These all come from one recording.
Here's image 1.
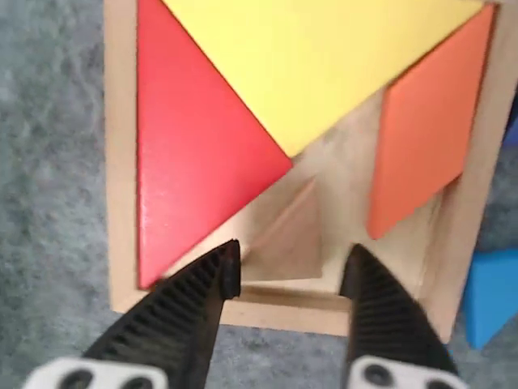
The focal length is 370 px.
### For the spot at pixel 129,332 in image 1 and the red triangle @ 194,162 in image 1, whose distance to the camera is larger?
red triangle @ 194,162 in image 1

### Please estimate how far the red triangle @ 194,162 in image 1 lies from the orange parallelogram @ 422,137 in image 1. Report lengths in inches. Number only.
2.8

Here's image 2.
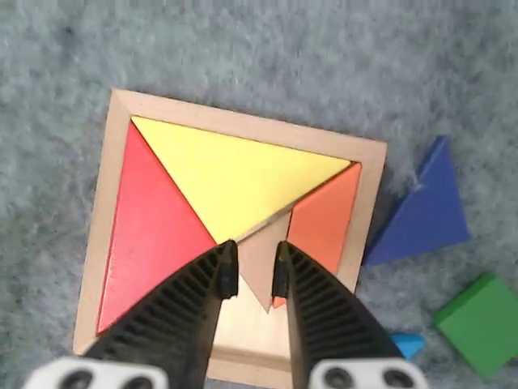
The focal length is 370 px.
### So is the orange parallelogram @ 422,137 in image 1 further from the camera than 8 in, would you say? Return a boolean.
false

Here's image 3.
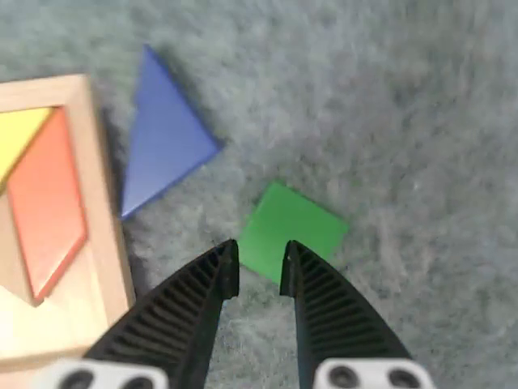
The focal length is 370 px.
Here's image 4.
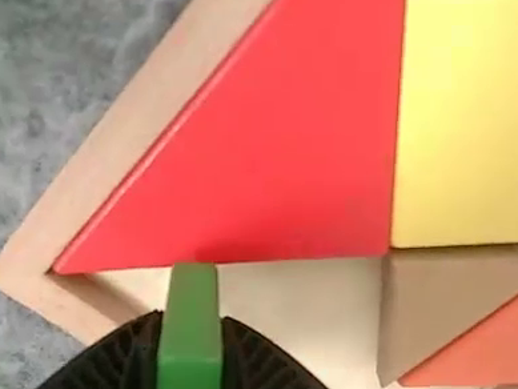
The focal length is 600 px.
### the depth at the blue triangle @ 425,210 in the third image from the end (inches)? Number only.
6.4

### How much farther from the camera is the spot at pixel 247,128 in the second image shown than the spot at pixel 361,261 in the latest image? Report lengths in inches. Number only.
1.0

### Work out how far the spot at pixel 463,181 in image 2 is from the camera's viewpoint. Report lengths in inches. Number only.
6.8

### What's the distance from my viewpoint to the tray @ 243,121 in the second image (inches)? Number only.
6.3

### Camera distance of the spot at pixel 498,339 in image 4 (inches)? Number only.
5.4

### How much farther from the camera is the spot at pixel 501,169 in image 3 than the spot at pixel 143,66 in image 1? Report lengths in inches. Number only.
1.5

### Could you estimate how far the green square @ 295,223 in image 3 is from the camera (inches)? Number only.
5.8

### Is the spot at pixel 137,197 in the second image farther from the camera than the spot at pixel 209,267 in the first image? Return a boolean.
true

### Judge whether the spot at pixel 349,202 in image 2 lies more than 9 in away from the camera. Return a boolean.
false

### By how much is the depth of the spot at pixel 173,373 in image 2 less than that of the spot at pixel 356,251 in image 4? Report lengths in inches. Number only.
2.1

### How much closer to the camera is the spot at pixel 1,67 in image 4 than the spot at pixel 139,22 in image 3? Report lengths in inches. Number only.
1.1

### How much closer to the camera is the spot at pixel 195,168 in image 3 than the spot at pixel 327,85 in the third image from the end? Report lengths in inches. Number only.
1.0

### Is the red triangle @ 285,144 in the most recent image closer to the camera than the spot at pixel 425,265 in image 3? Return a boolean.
true

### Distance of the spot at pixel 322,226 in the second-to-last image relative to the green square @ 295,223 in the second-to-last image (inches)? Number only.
0.4

